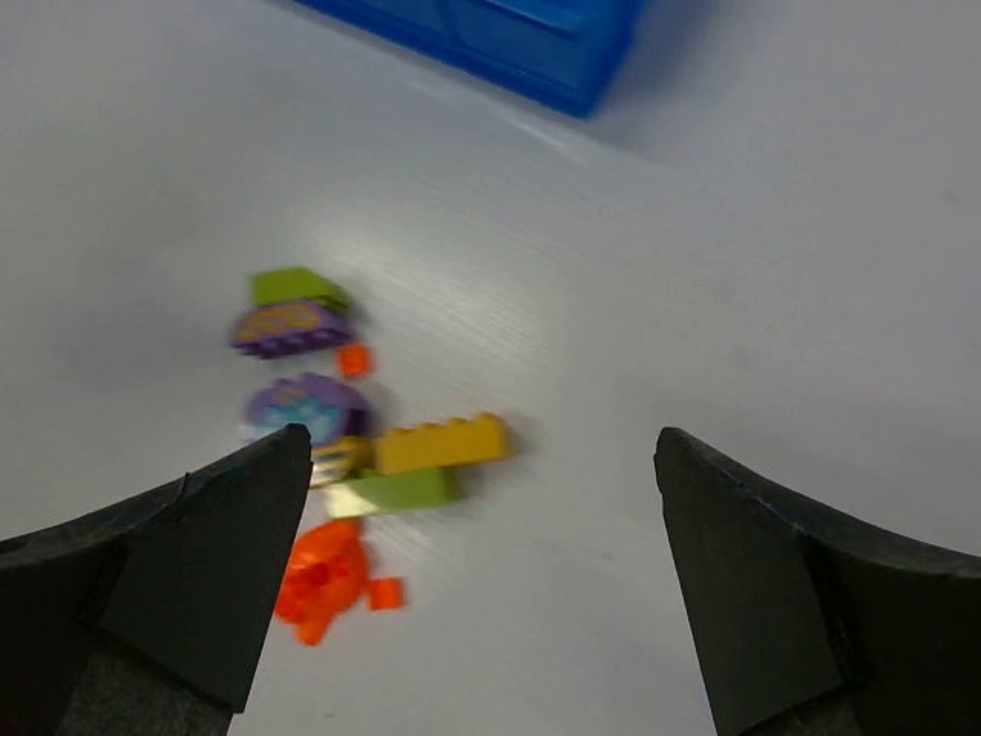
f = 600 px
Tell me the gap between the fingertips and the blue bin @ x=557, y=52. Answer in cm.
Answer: 23.1
